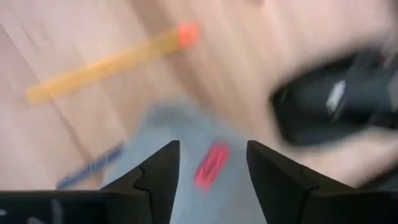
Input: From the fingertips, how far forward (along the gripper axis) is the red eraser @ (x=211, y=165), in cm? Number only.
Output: 9.6
